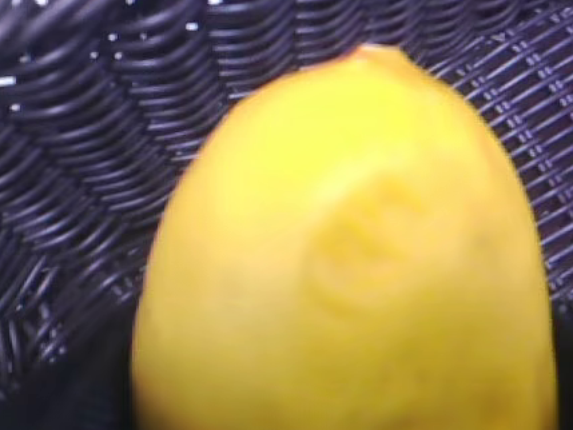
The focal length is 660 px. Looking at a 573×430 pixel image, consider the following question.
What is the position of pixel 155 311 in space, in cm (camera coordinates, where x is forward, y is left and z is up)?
(9.8, 1.9, -1.4)

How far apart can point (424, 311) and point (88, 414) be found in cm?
4.6

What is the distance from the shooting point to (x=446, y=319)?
9.0 centimetres

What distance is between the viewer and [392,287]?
88mm

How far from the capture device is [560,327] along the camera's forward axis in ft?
0.34

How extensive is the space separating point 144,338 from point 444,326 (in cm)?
4.3

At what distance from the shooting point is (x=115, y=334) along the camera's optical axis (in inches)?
4.18

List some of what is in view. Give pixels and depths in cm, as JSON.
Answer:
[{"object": "close mango", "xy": [349, 311], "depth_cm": 8.7}]

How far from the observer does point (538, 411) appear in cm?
9.6

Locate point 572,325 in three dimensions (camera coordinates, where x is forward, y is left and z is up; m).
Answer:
(0.103, -0.045, -0.017)

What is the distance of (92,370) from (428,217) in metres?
0.05

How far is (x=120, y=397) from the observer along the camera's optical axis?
10.0cm

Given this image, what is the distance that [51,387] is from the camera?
0.301ft

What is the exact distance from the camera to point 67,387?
0.09 metres

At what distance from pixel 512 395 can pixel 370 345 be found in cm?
2.4
